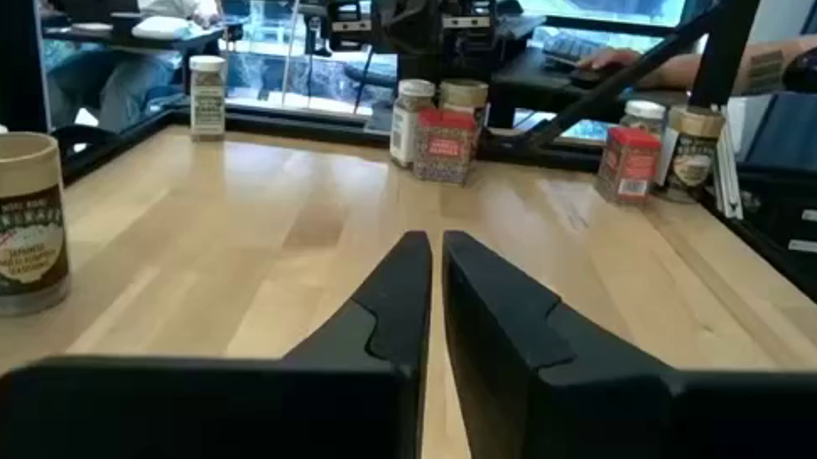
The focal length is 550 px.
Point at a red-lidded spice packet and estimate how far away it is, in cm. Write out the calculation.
Pixel: (630, 156)
Opposite edges: (619, 201), (637, 129)
Size in pixels = sqrt((637 - 619)^2 + (201 - 129)^2) = 74 px
Physical size: about 8.6 cm
Depth = focal length * physical size / size in pixels = 550 * 8.6 / 74 = 63.9 cm
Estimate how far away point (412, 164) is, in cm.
70.5
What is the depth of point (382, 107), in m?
0.849
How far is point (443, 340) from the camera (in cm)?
37.9
